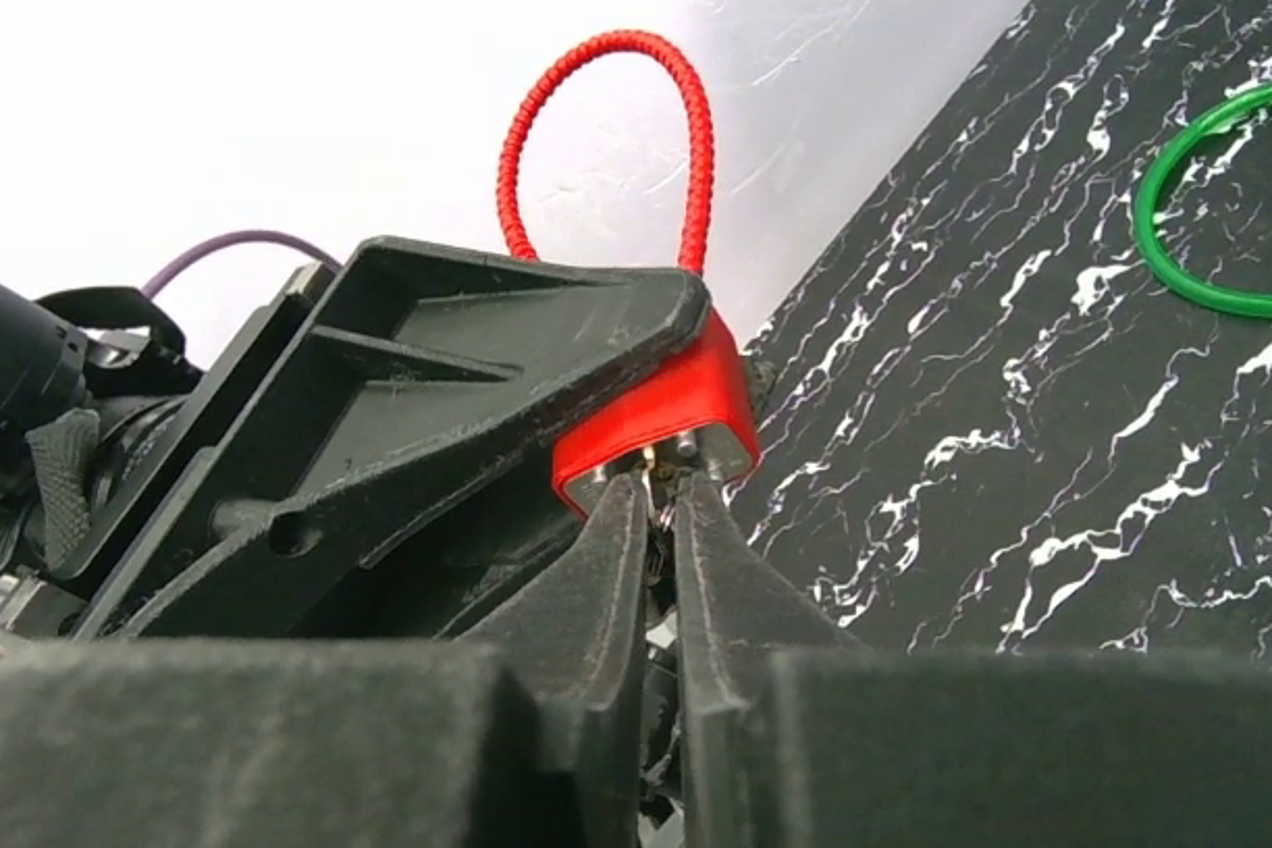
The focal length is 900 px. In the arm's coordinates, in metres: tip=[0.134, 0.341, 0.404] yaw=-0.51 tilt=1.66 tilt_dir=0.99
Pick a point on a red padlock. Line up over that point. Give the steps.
Red padlock: at (682, 412)
Spot straight below the gripper: (663, 494)
Gap right in the image ≈ 0.010 m
Gap up in the image ≈ 0.006 m
Image right, in the arm's axes = (cos(yaw), sin(yaw)) = (cos(-0.51), sin(-0.51)) = (0.873, -0.488)
Image up, in the arm's axes = (-sin(yaw), cos(yaw)) = (0.488, 0.873)
Move = gap right · image right + gap up · image up = 0.010 · (0.873, -0.488) + 0.006 · (0.488, 0.873) = (0.012, 0.000) m
Goal = tip + move = (0.134, 0.341) + (0.012, 0.000) = (0.146, 0.341) m
Length of the move = √(0.012² + 0.000²) = 0.012 m
Lined up before the move (within 0.02 m)? 0.012 < 0.02, so yes
